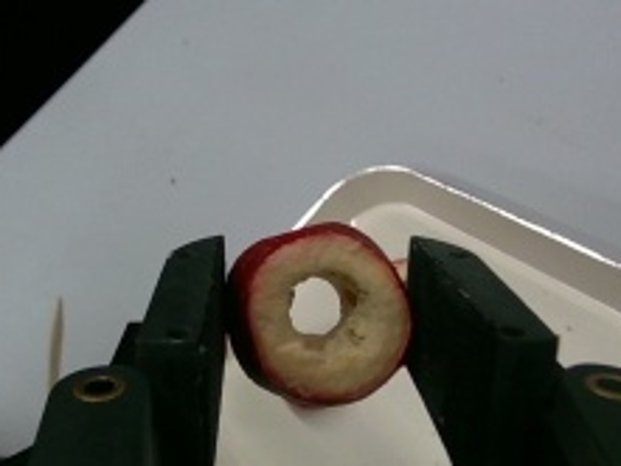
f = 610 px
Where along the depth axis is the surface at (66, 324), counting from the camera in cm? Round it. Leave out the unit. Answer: 34
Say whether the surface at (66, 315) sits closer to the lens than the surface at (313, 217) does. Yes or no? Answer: no
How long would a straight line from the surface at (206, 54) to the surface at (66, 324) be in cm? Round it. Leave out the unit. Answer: 21
